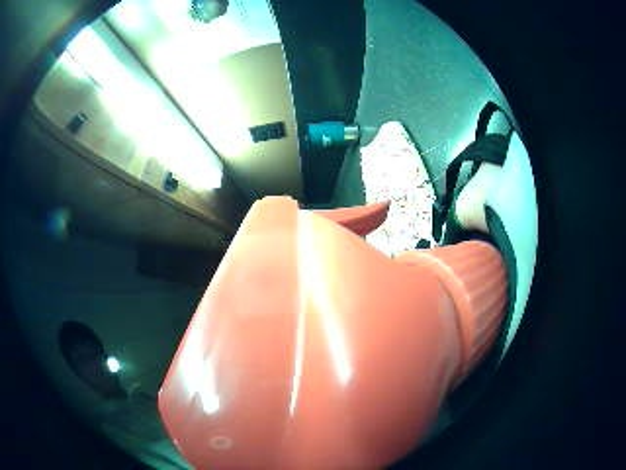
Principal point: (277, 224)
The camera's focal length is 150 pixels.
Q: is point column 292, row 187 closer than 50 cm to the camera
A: no
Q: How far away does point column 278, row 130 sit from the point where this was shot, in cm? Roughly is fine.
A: Maybe 51 cm.
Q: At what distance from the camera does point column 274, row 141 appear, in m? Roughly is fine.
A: Roughly 0.57 m from the viewpoint.
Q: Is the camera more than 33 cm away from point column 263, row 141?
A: yes
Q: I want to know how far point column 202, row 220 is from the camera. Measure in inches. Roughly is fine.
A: About 18 in.
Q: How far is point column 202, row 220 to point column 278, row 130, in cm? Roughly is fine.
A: Somewhere around 42 cm.
